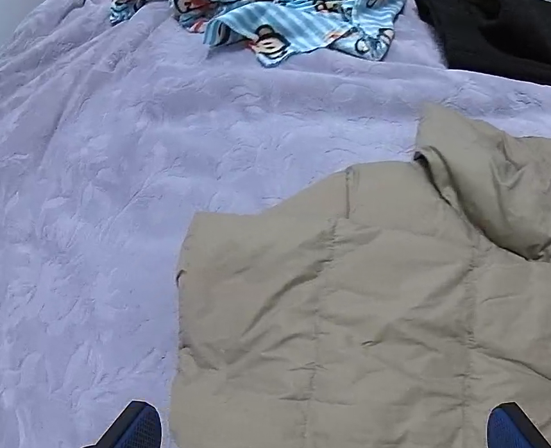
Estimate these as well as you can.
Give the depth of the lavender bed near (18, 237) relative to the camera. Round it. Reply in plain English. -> Approximately 0.36 m.
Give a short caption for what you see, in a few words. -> Clothes laid out on a soft surface
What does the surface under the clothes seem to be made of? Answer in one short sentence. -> It seems to be a soft, plush fabric, like a fleece blanket.
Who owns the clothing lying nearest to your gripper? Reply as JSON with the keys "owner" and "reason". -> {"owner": null, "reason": "The photo doesn't show who it belongs to."}
